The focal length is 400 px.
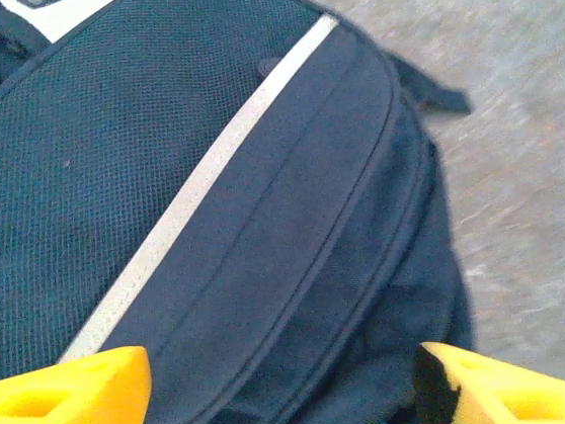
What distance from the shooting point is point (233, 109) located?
0.613ft

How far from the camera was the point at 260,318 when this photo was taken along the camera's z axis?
15.6 cm

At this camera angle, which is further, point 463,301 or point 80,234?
point 463,301

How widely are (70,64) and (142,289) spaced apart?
11.7cm

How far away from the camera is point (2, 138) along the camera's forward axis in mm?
166

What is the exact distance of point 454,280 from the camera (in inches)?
8.26

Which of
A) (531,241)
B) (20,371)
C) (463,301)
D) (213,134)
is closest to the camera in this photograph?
(20,371)

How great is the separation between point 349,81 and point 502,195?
0.203 m

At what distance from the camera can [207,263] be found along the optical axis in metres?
0.154

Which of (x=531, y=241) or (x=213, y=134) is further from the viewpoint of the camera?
(x=531, y=241)

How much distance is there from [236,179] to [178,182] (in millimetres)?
24

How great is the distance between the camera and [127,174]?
6.51 inches

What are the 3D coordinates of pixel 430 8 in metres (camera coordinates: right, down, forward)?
(0.161, -0.220, 0.436)

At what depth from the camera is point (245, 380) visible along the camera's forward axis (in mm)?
151

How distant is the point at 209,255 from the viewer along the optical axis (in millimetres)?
155

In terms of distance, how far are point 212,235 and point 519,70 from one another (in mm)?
401

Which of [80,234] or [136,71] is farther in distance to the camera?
[136,71]

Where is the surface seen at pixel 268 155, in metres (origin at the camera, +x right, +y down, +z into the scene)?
(-0.006, -0.025, 0.174)

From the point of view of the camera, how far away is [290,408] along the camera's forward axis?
164mm

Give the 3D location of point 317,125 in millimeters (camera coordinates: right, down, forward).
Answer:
(16, -40, 186)

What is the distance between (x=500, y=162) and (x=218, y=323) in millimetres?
303

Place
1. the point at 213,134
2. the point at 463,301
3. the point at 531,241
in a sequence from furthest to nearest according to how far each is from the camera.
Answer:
the point at 531,241, the point at 463,301, the point at 213,134

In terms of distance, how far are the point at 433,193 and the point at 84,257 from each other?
0.582 feet
